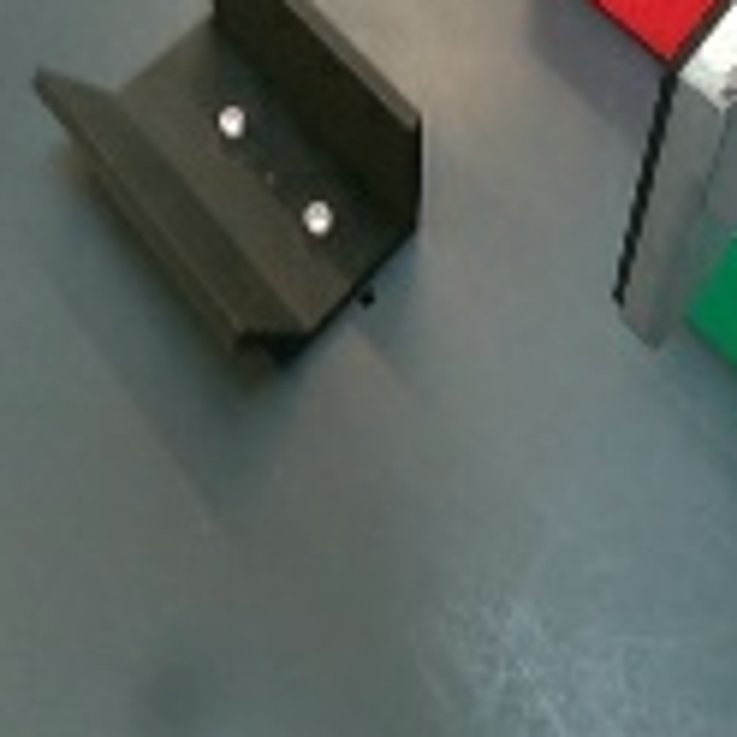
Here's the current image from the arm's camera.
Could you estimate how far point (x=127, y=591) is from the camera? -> About 12.1 in
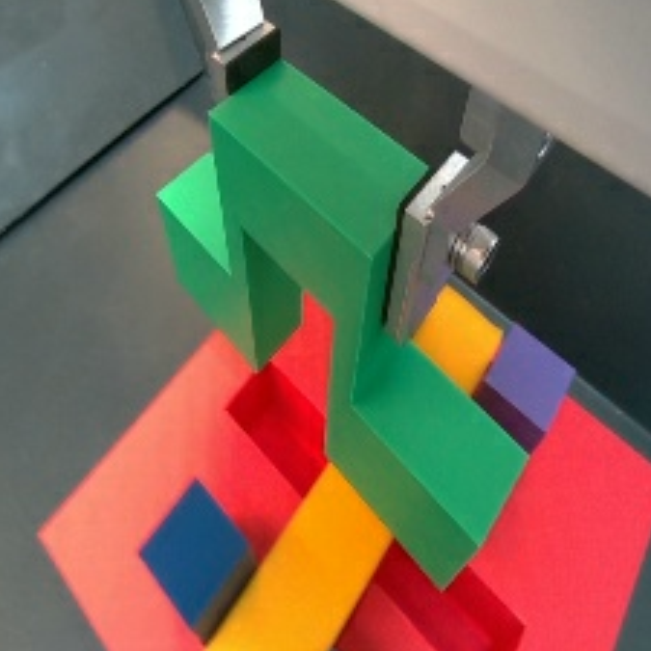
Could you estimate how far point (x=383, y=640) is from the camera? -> About 8.1 in
